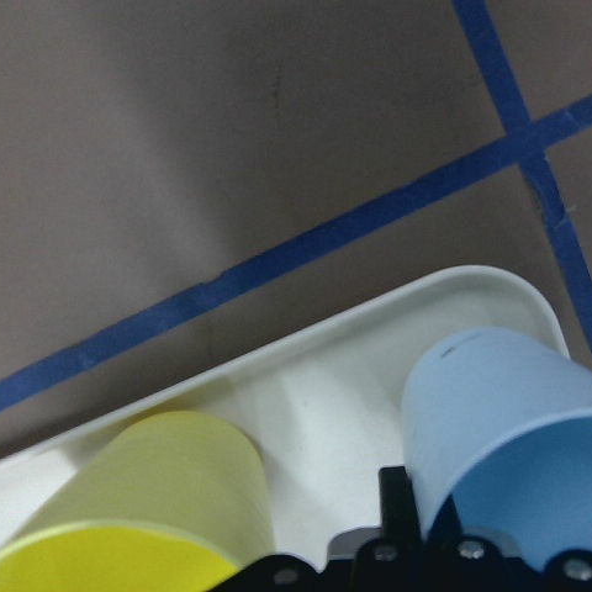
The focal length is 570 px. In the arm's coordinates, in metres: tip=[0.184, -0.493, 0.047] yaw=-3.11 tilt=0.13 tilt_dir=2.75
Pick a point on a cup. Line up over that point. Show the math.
Cup: pixel (551, 459)
Spot straight below the gripper: (383, 428)
Gap right in the image ≈ 0.052 m
Gap up in the image ≈ -0.002 m
Image right, in the arm's axes = (cos(yaw), sin(yaw)) = (cos(-3.11), sin(-3.11)) = (-1.000, -0.032)
Image up, in the arm's axes = (-sin(yaw), cos(yaw)) = (0.032, -1.000)
Move = gap right × image right + gap up × image up = 0.052 × (-1.000, -0.032) + (-0.002) × (0.032, -1.000) = (-0.052, 0.000) m
New position = tip + move = (0.184, -0.493) + (-0.052, 0.000) = (0.132, -0.493) m
Distance to move = √((-0.052)² + 0.000²) = 0.052 m
Lined up to begin with (within 0.02 m)? 0.052 ≥ 0.02, so no
